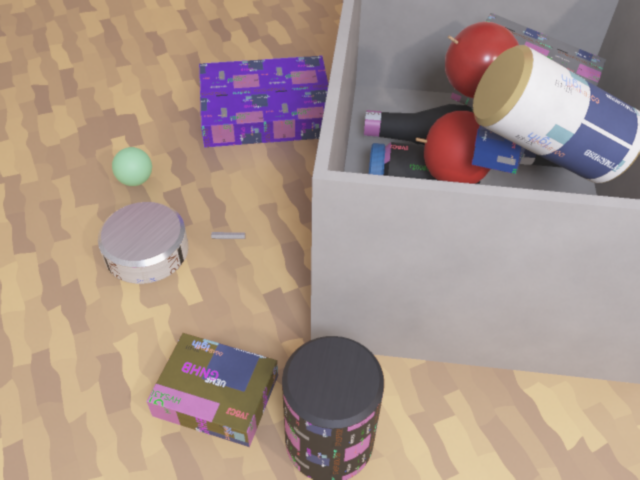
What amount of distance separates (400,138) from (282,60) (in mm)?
194

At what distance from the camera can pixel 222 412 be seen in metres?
0.556

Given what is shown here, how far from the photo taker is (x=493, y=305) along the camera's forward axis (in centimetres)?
54.7

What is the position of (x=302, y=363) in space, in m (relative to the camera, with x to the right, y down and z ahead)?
(-0.013, 0.090, 0.495)

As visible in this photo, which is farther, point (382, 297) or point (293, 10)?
point (293, 10)

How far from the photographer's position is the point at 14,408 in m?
0.587

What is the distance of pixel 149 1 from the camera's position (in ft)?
3.282

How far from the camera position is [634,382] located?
2.004 ft

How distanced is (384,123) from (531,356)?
0.310 meters

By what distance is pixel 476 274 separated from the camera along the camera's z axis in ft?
1.705

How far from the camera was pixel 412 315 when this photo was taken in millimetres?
571

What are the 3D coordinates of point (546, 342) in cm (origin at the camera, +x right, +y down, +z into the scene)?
(19.2, 8.7, 57.9)

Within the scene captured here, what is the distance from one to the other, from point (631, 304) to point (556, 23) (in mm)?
391

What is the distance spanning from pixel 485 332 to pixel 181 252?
0.987 ft

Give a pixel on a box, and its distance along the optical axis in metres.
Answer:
[214,389], 0.569 metres

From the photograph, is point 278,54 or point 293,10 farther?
point 293,10

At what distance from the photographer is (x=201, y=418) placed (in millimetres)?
553

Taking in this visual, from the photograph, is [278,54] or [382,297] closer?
[382,297]
